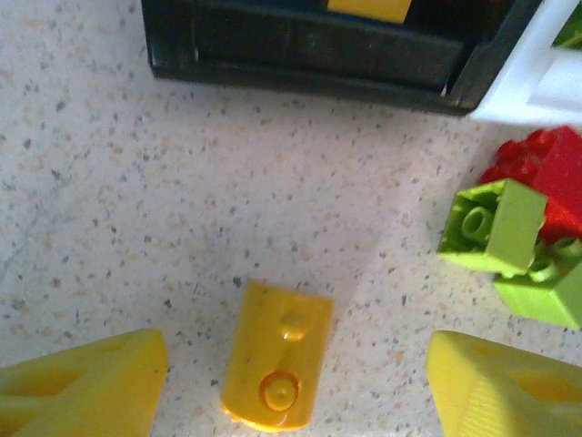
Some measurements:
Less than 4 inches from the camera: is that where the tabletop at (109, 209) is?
No.

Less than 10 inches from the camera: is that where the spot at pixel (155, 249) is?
Yes.

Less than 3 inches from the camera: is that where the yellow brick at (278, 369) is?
No.

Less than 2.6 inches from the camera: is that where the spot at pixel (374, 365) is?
No.

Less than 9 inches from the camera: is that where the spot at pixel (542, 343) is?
Yes.

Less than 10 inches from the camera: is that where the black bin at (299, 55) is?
Yes.

